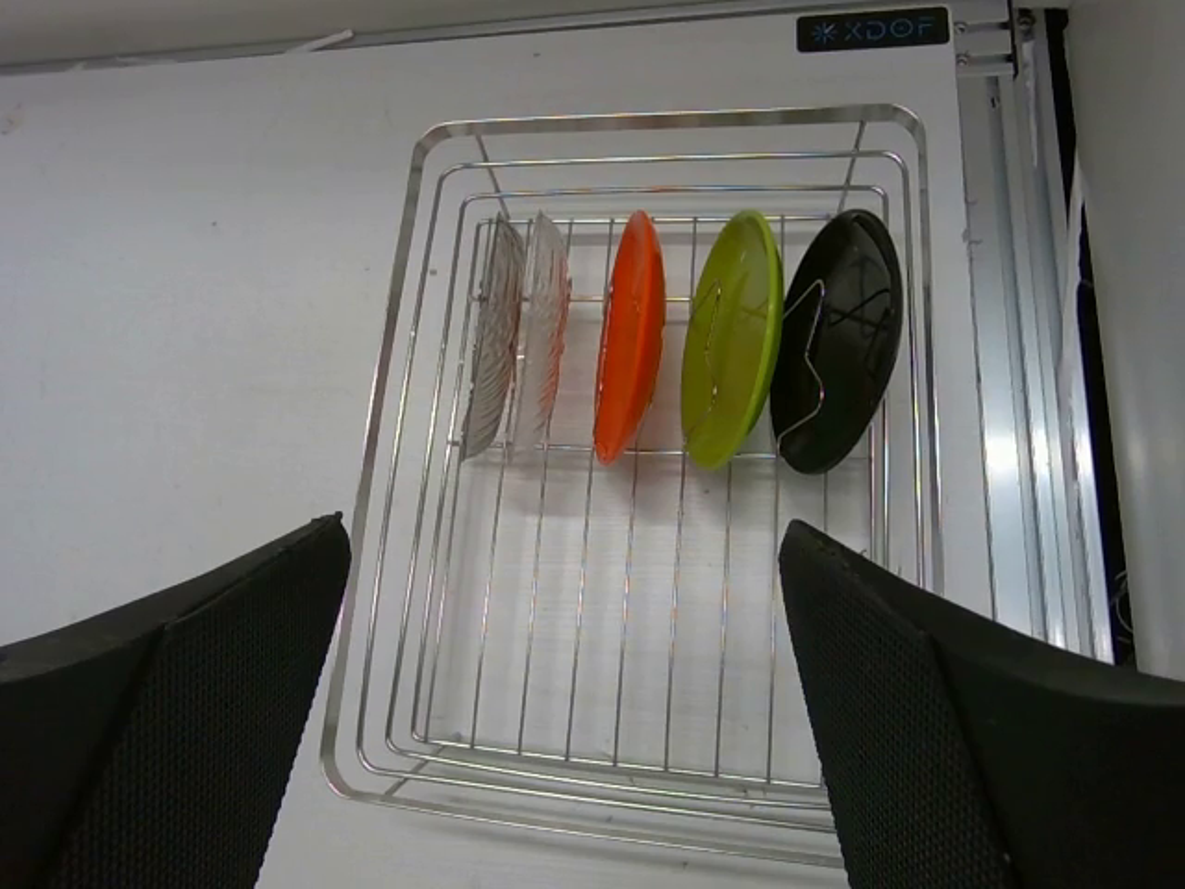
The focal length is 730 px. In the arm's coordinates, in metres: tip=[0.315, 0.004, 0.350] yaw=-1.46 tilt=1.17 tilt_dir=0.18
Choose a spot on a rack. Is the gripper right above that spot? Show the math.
Rack: pixel (565, 662)
Where the gripper would land: (673, 619)
Gap right in the image ≈ -0.070 m
Gap up in the image ≈ -0.026 m
Image right, in the arm's axes = (cos(yaw), sin(yaw)) = (cos(-1.46), sin(-1.46)) = (0.111, -0.994)
Image up, in the arm's axes = (-sin(yaw), cos(yaw)) = (0.994, 0.111)
Move = gap right · image right + gap up · image up = -0.070 · (0.111, -0.994) + (-0.026) · (0.994, 0.111) = (-0.034, 0.067) m
Target = tip + move = (0.315, 0.004) + (-0.034, 0.067) = (0.281, 0.071) m
Length of the move = √((-0.034)² + 0.067²) = 0.075 m
Lined up (within 0.02 m)? 0.075 ≥ 0.02, so no
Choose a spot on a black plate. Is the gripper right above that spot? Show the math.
Black plate: pixel (854, 341)
Where the gripper would land: (673, 619)
Gap right in the image ≈ 0.104 m
Gap up in the image ≈ 0.133 m
Image right, in the arm's axes = (cos(yaw), sin(yaw)) = (cos(-1.46), sin(-1.46)) = (0.111, -0.994)
Image up, in the arm's axes = (-sin(yaw), cos(yaw)) = (0.994, 0.111)
Move = gap right · image right + gap up · image up = 0.104 · (0.111, -0.994) + 0.133 · (0.994, 0.111) = (0.144, -0.089) m
Target = tip + move = (0.315, 0.004) + (0.144, -0.089) = (0.459, -0.085) m
Length of the move = √(0.144² + (-0.089)²) = 0.169 m
Lined up (within 0.02 m)? 0.169 ≥ 0.02, so no
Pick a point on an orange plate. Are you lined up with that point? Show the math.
Orange plate: pixel (632, 341)
Where the gripper would land: (673, 619)
Gap right in the image ≈ -0.008 m
Gap up in the image ≈ 0.133 m
Image right, in the arm's axes = (cos(yaw), sin(yaw)) = (cos(-1.46), sin(-1.46)) = (0.111, -0.994)
Image up, in the arm's axes = (-sin(yaw), cos(yaw)) = (0.994, 0.111)
Move = gap right · image right + gap up · image up = -0.008 · (0.111, -0.994) + 0.133 · (0.994, 0.111) = (0.131, 0.023) m
Target = tip + move = (0.315, 0.004) + (0.131, 0.023) = (0.446, 0.027) m
Length of the move = √(0.131² + 0.023²) = 0.133 m
Lined up (within 0.02 m)? 0.133 ≥ 0.02, so no
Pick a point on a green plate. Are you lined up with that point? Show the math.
Green plate: pixel (734, 328)
Where the gripper would land: (673, 619)
Gap right in the image ≈ 0.045 m
Gap up in the image ≈ 0.153 m
Image right, in the arm's axes = (cos(yaw), sin(yaw)) = (cos(-1.46), sin(-1.46)) = (0.111, -0.994)
Image up, in the arm's axes = (-sin(yaw), cos(yaw)) = (0.994, 0.111)
Move = gap right · image right + gap up · image up = 0.045 · (0.111, -0.994) + 0.153 · (0.994, 0.111) = (0.157, -0.028) m
Target = tip + move = (0.315, 0.004) + (0.157, -0.028) = (0.472, -0.024) m
Length of the move = √(0.157² + (-0.028)²) = 0.159 m
Lined up (within 0.02 m)? 0.159 ≥ 0.02, so no
